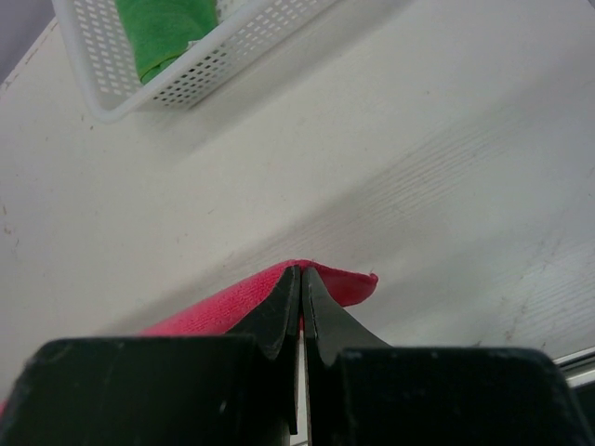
Which one is less deep in the scene, the point at [447, 65] or the point at [148, 117]?
A) the point at [148, 117]
B) the point at [447, 65]

B) the point at [447, 65]

For the point at [211, 96] and the point at [497, 233], whose distance to the camera is larger?
A) the point at [211, 96]
B) the point at [497, 233]

A) the point at [211, 96]

Straight-line distance, the point at [148, 117] to the point at [211, 96]?
A) 0.18 meters
B) 0.11 meters
C) 0.06 meters

B) 0.11 meters

Could you estimate how far the point at [230, 139] is from the camera?
A) 0.92 meters
B) 4.39 meters
C) 2.01 meters
D) 0.42 meters

D) 0.42 meters

